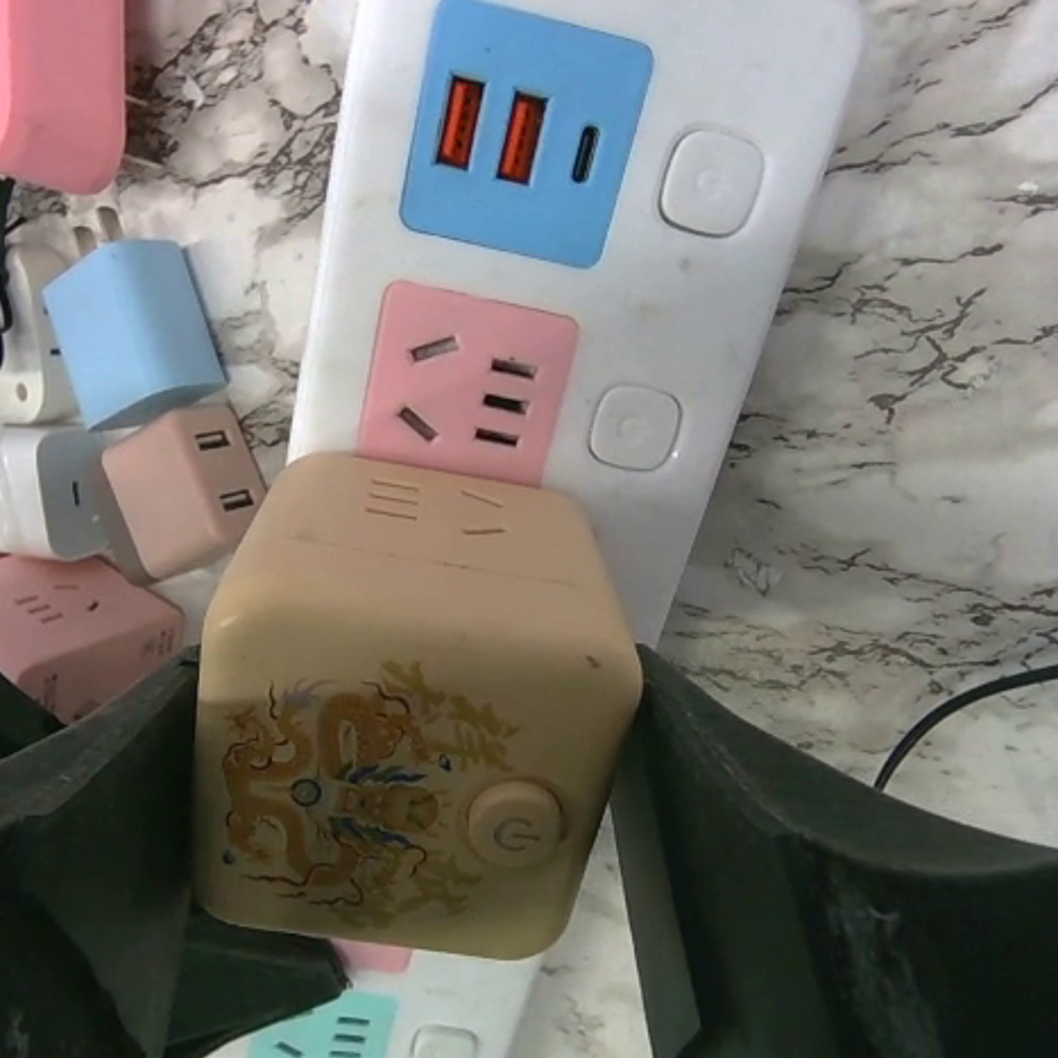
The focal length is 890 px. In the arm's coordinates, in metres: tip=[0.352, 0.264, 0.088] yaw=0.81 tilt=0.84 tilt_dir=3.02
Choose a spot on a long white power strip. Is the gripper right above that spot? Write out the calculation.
Long white power strip: pixel (576, 182)
Going straight down, the gripper lands at: (606, 575)
Offset right in the picture ~ 0.016 m (as if seen from straight overhead; perspective puts the point's pixel left of the landing spot)
Offset up in the picture ~ 0.077 m
Picture right, in the arm's axes = (cos(yaw), sin(yaw)) = (cos(0.81), sin(0.81)) = (0.689, 0.724)
Picture up, in the arm's axes = (-sin(yaw), cos(yaw)) = (-0.724, 0.689)
Move = offset right * picture right + offset up * picture up = 0.016 * (0.689, 0.724) + 0.077 * (-0.724, 0.689) = (-0.045, 0.065) m
Target = tip + move = (0.352, 0.264) + (-0.045, 0.065) = (0.307, 0.329) m
Distance to move = sqrt((-0.045)**2 + 0.065**2) = 0.079 m
Lined up (within 0.02 m)? 0.079 >= 0.02, so no
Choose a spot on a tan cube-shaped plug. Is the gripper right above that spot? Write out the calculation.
Tan cube-shaped plug: pixel (189, 488)
Going straight down, the gripper lands at: (606, 575)
Offset right in the picture ~ -0.109 m
Offset up in the picture ~ 0.016 m
Picture right, in the arm's axes = (cos(yaw), sin(yaw)) = (cos(0.81), sin(0.81)) = (0.689, 0.724)
Picture up, in the arm's axes = (-sin(yaw), cos(yaw)) = (-0.724, 0.689)
Move = offset right * picture right + offset up * picture up = -0.109 * (0.689, 0.724) + 0.016 * (-0.724, 0.689) = (-0.087, -0.068) m
Target = tip + move = (0.352, 0.264) + (-0.087, -0.068) = (0.265, 0.196) m
Distance to move = sqrt((-0.087)**2 + (-0.068)**2) = 0.110 m
Lined up (within 0.02 m)? 0.110 >= 0.02, so no
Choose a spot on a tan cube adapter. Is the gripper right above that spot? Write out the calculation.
Tan cube adapter: pixel (420, 667)
Going straight down, the gripper lands at: (606, 575)
Offset right in the picture ~ 0.024 m (as if seen from straight overhead; perspective puts the point's pixel left of the landing spot)
Offset up in the picture ~ 0.014 m (as if seen from straight overhead; perspective puts the point's pixel below the landing spot)
Picture right, in the arm's axes = (cos(yaw), sin(yaw)) = (cos(0.81), sin(0.81)) = (0.689, 0.724)
Picture up, in the arm's axes = (-sin(yaw), cos(yaw)) = (-0.724, 0.689)
Move = offset right * picture right + offset up * picture up = 0.024 * (0.689, 0.724) + 0.014 * (-0.724, 0.689) = (0.006, 0.027) m
Target = tip + move = (0.352, 0.264) + (0.006, 0.027) = (0.358, 0.291) m
Distance to move = sqrt(0.006**2 + 0.027**2) = 0.028 m
Lined up (within 0.02 m)? 0.028 >= 0.02, so no
